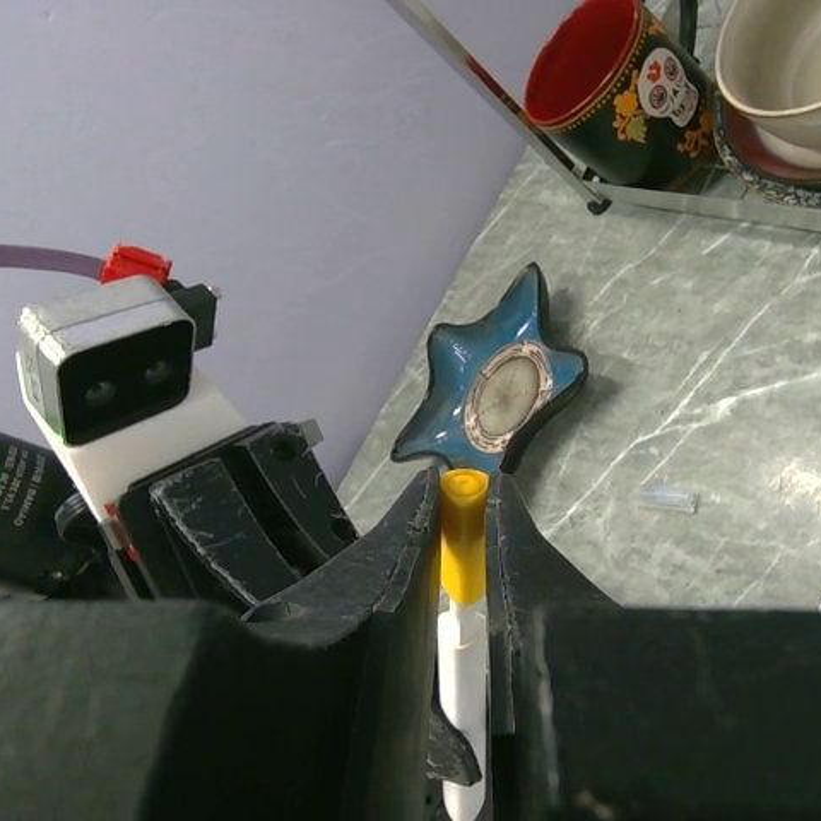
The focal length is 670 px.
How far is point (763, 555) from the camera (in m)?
0.377
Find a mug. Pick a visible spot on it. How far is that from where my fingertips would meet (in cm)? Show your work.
Where the fingertips would meet: at (464, 491), depth ~ 14.9 cm
Mug: at (618, 93), depth ~ 44.1 cm
Forward = object depth - fingertip depth = 44.1 - 14.9 = 29.2 cm
Right of the fingertips ~ 9.1 cm
Down from the fingertips ~ -22.6 cm
Straight-line distance = sqrt(forward**2 + right**2 + down**2) = sqrt(29.2**2 + 9.1**2 + (-22.6)**2) = 38.0 cm
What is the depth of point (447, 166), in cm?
73.6
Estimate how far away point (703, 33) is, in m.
0.545
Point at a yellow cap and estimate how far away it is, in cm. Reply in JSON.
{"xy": [462, 486], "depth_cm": 14.3}
